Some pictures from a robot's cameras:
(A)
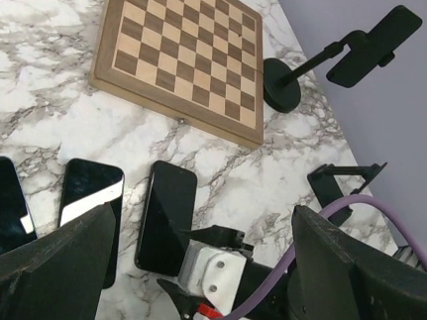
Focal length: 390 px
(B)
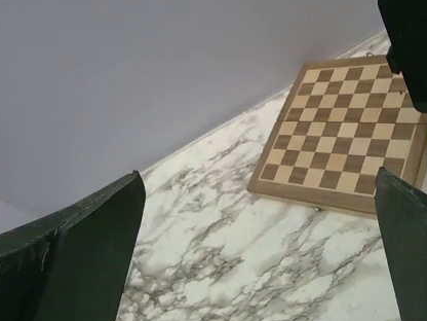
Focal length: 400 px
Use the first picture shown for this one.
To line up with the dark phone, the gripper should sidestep left.
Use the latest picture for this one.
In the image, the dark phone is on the right.
